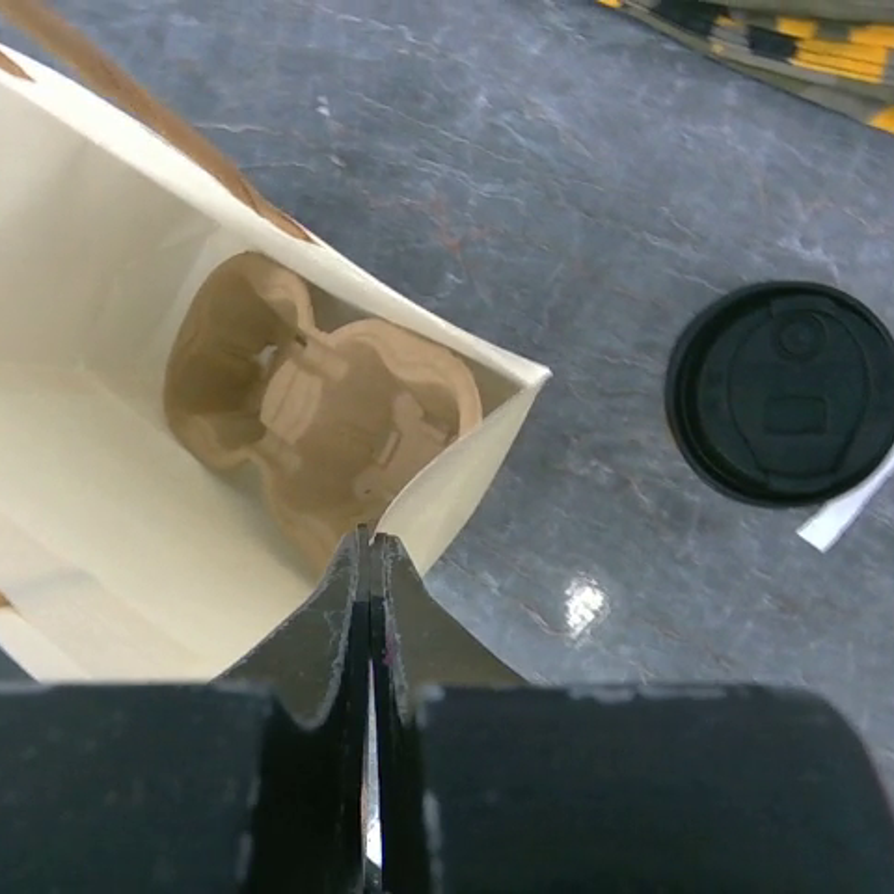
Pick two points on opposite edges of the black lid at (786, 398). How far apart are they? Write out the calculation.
True size ≈ 8.5 cm
Endpoints: (786, 284), (786, 505)
Apparent size = 505 - 284 = 221 px
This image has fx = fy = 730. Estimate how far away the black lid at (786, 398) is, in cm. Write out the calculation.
Depth = focal length * true size / apparent size = 730 * 8.5 / 221 = 28.1 cm
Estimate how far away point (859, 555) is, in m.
0.360
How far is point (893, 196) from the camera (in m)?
0.361
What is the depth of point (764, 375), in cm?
27.2
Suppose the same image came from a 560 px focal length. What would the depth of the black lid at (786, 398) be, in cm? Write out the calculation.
Depth = focal length * true size / apparent size = 560 * 8.5 / 221 = 21.5 cm
